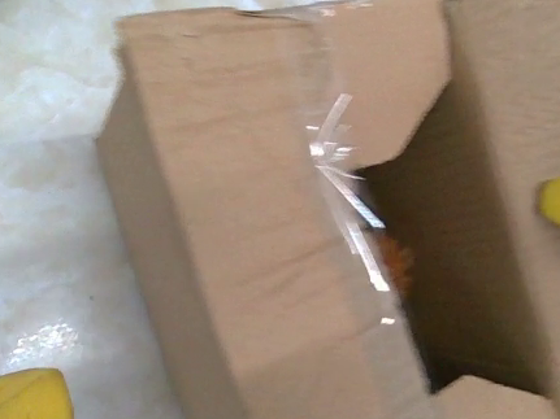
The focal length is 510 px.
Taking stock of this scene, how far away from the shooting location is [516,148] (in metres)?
0.214

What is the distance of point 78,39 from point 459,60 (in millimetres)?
236

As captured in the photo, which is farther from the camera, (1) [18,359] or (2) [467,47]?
(1) [18,359]

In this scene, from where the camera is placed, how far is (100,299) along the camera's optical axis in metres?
0.304

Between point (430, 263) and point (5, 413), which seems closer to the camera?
point (5, 413)

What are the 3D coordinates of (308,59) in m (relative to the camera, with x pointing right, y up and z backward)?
(0.011, 0.056, -0.191)

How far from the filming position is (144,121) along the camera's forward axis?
166 millimetres

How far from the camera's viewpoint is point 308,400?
0.560ft

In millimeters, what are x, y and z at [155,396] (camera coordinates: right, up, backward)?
(-73, -110, -306)

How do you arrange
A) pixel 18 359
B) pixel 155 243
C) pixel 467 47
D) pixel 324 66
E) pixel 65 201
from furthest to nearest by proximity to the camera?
1. pixel 65 201
2. pixel 18 359
3. pixel 155 243
4. pixel 467 47
5. pixel 324 66

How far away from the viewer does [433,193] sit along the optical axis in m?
0.269

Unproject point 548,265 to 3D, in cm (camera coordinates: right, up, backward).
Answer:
(11.7, -2.4, -21.4)

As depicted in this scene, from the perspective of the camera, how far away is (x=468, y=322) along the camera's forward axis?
269 millimetres

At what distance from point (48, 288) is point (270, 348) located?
0.578 ft

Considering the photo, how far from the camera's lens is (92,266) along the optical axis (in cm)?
30.5

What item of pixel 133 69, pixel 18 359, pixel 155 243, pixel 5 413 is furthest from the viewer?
pixel 18 359

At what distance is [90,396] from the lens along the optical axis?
290 mm

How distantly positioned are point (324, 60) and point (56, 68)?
0.198 meters

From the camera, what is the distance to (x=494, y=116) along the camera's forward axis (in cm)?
21.5

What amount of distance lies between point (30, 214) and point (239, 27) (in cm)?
18.4

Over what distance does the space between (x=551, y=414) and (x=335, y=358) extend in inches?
4.64

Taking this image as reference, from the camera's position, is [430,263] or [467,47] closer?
[467,47]

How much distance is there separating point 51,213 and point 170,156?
16.8 cm
